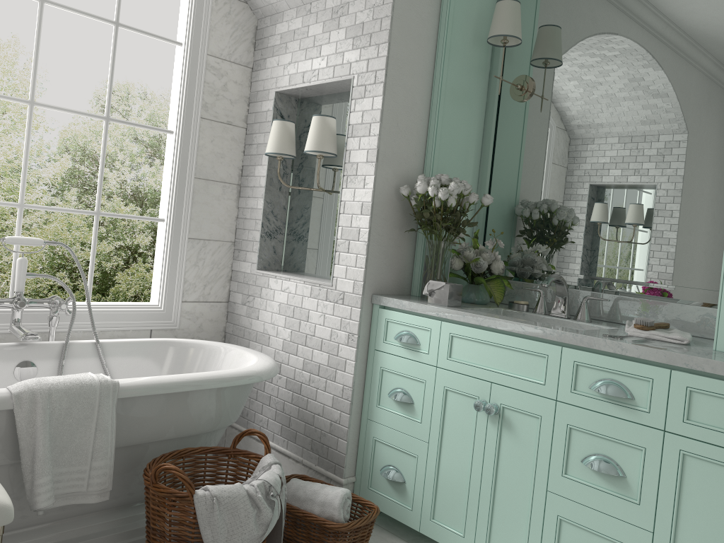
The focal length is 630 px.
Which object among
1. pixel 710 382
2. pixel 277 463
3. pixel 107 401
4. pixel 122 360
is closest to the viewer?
pixel 710 382

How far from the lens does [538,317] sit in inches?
120

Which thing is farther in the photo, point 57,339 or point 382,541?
point 57,339

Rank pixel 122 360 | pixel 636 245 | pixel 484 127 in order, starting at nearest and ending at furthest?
pixel 636 245 < pixel 122 360 < pixel 484 127

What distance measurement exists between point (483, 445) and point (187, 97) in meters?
2.54

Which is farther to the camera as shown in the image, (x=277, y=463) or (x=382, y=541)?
(x=382, y=541)

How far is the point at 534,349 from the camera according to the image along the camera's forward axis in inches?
98.7

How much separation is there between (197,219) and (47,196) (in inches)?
203

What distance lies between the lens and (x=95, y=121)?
830 cm

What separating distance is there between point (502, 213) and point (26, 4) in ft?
22.8

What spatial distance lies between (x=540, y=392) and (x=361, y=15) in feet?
6.83

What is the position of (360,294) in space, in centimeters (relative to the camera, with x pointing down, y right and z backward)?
(25, -1, -314)

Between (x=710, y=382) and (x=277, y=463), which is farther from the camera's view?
(x=277, y=463)

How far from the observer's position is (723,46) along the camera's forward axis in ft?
9.02

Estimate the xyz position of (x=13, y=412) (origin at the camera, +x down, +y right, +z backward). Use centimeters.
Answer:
(59, -123, -221)

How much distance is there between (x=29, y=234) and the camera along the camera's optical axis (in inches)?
309

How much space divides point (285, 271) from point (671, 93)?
7.62ft

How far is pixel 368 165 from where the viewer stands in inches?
125

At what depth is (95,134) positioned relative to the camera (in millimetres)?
8318

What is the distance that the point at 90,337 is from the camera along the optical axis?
3423mm

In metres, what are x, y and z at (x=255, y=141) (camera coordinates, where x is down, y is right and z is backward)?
(-0.65, -0.66, -3.91)

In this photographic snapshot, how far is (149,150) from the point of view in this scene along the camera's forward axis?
8.85 m

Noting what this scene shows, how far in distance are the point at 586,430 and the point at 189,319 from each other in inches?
95.2
